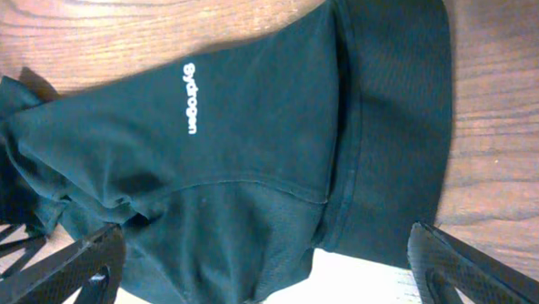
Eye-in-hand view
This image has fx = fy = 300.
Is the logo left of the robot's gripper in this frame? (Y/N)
Y
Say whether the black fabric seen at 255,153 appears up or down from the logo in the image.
down
